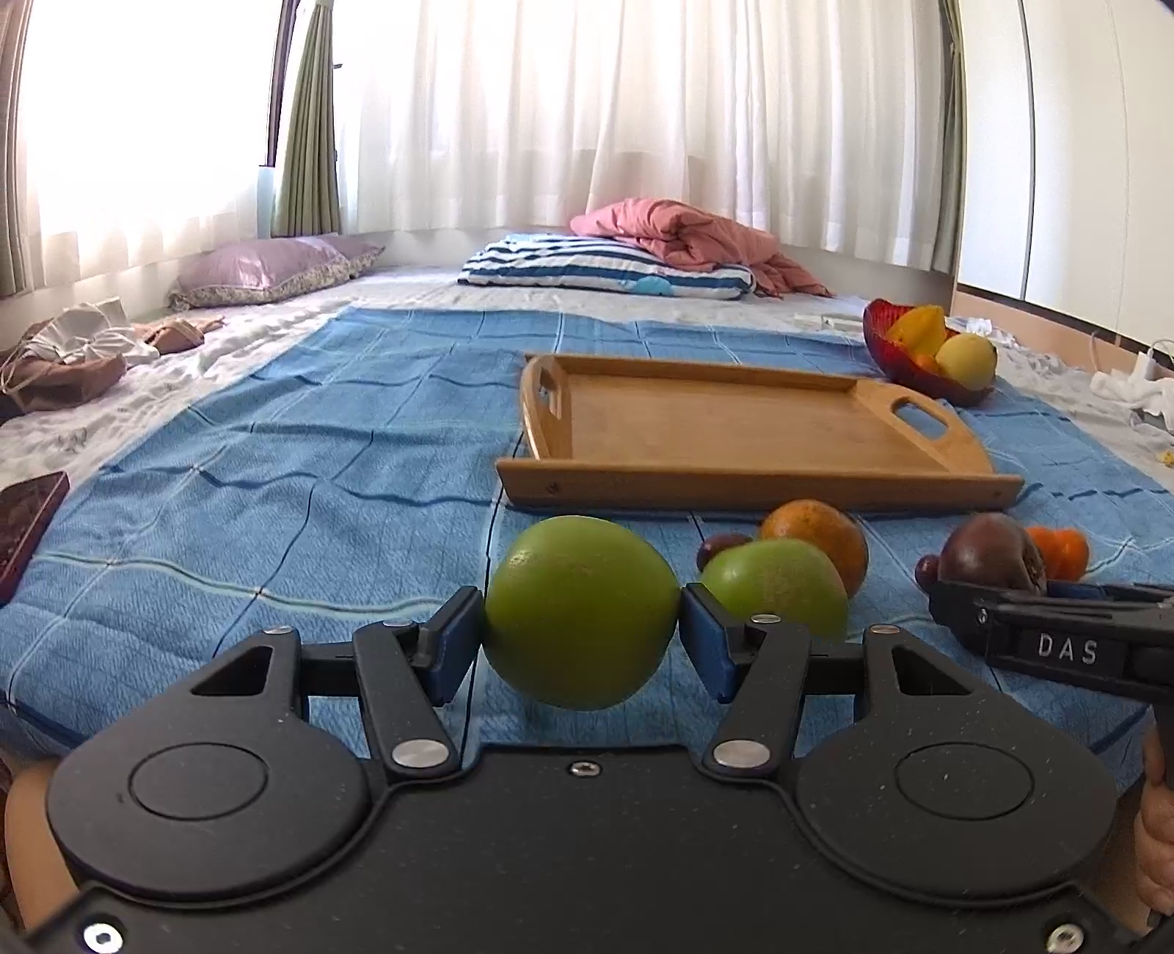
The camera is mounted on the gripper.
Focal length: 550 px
Q1. Looking at the green fruit at x=580, y=601, how wide is it in centimeters? Return JSON.
A1. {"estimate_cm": 4.8}

Q2. Compute the depth of the red bowl at x=882, y=312 in camera coordinates. (Unit: centimeters) Return JSON.
A2. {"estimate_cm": 68.3}

Q3. Out of the green fruit at x=580, y=601 and the pink blanket at x=690, y=240, which is closer in? Return JSON.
A3. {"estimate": "green fruit"}

Q4. The yellow fruit at x=968, y=359 is how far from the camera in centimeters? Return JSON.
A4. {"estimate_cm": 55.8}

